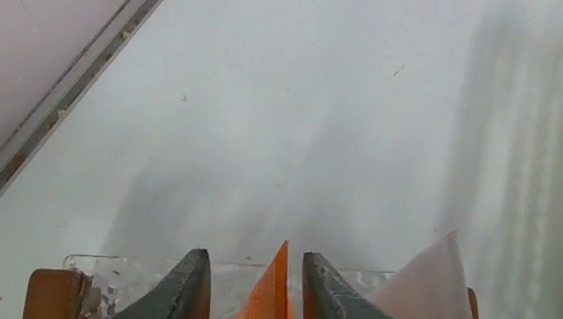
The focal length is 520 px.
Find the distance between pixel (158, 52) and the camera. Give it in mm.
roughly 350 mm

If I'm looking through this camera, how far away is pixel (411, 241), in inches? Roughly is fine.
roughly 12 in

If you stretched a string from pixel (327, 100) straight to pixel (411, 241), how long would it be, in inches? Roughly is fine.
roughly 4 in

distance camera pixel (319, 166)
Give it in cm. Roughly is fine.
roughly 33 cm

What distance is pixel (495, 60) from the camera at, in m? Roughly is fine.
roughly 0.38 m

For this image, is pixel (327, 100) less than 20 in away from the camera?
yep

